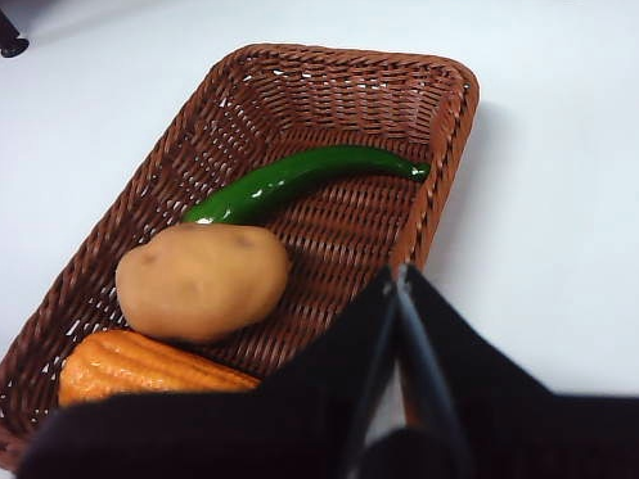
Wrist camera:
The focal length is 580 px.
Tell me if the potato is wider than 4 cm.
yes
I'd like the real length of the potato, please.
9.1 cm
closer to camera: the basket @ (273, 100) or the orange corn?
the orange corn
